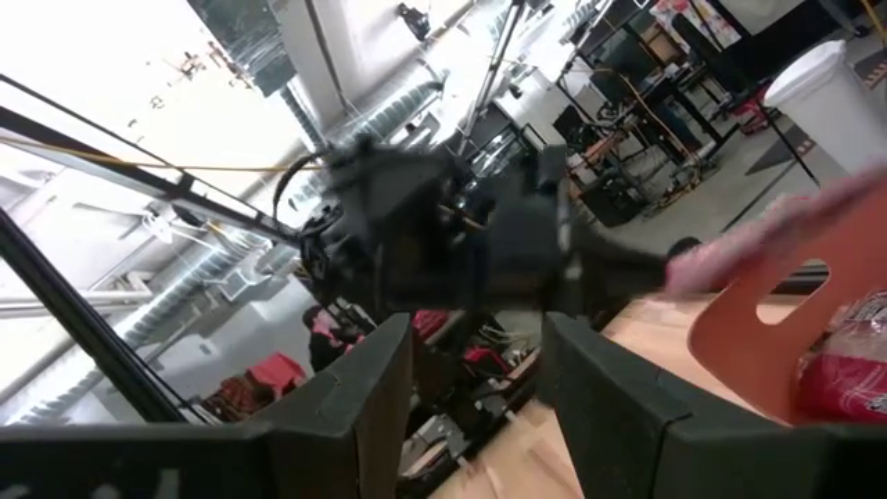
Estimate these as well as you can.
Give me the side offset to the basket at (750, 351), measured from the fingertips. In metres, please. right 0.201 meters
How far does the hand need to go straight ahead to be even with the basket at (750, 351), in metres? around 0.166 meters
Figure out if the end effector must move up or down in its own image frame to point at the basket at (750, 351). down
